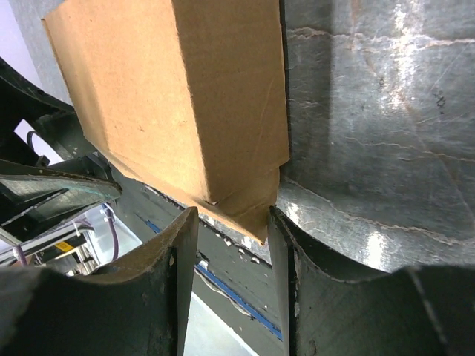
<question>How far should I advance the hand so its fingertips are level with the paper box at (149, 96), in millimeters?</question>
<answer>22 mm in the pointing direction.</answer>
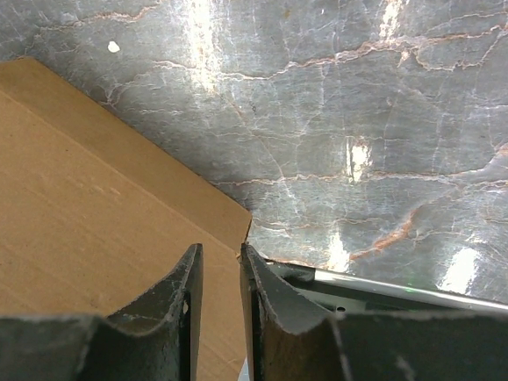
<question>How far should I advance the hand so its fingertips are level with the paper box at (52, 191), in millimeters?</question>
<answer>42 mm in the pointing direction.</answer>
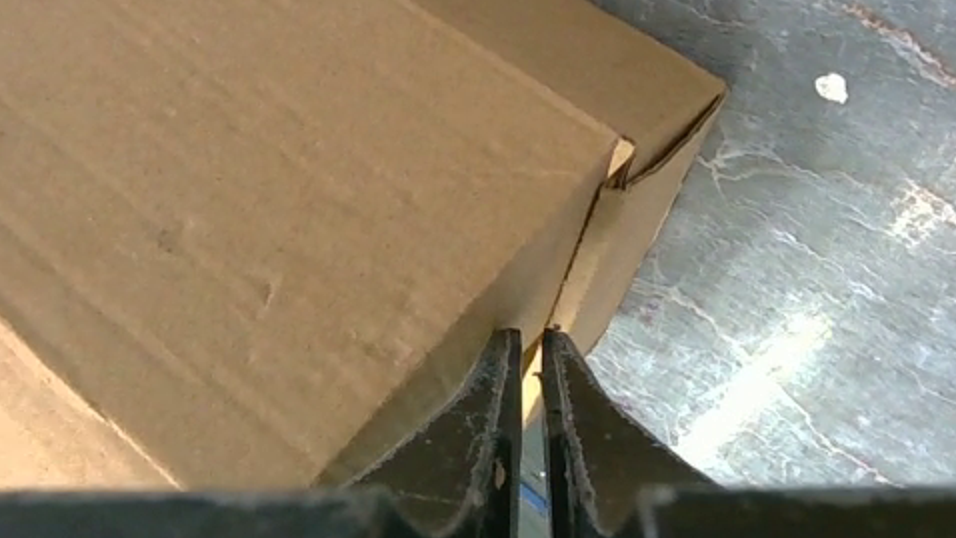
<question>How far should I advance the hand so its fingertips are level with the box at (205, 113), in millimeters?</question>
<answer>30 mm in the pointing direction.</answer>
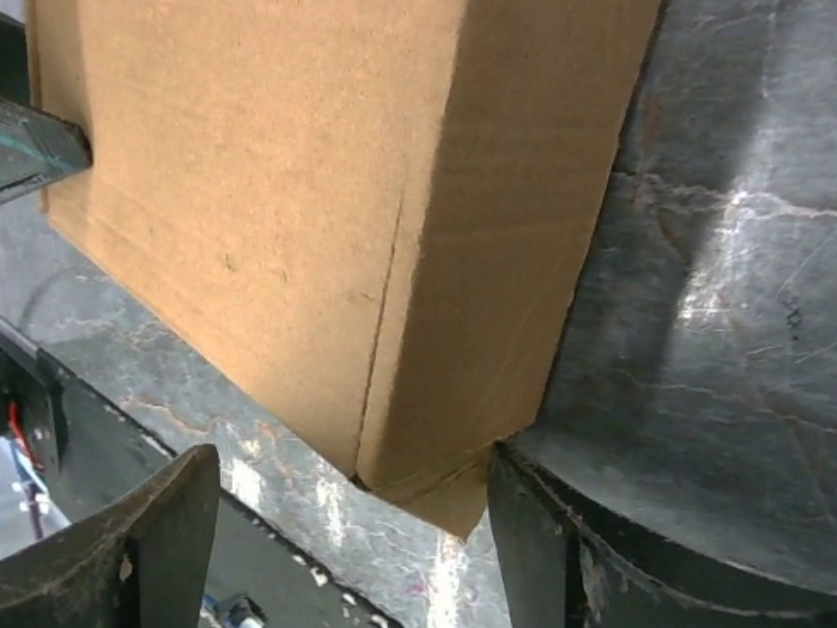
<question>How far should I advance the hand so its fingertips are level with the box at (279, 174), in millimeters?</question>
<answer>26 mm in the pointing direction.</answer>
